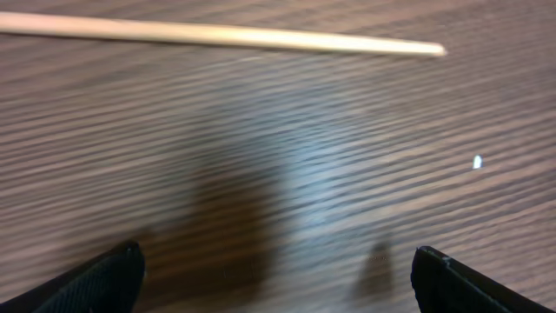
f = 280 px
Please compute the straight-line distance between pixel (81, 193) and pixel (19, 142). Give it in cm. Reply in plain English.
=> It's about 3.1 cm.
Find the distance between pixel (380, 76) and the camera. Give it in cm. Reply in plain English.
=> Somewhere near 12.4 cm.
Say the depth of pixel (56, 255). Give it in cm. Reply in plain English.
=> 10.4 cm, roughly.
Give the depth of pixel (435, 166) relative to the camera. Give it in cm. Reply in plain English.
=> Looks like 12.1 cm.
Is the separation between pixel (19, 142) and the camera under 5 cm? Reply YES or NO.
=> NO
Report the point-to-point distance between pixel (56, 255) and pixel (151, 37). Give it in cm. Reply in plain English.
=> Around 9.2 cm.
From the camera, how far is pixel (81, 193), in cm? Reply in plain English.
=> Close to 10.7 cm.
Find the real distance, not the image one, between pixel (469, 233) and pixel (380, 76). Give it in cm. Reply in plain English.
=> About 7.7 cm, straight-line.
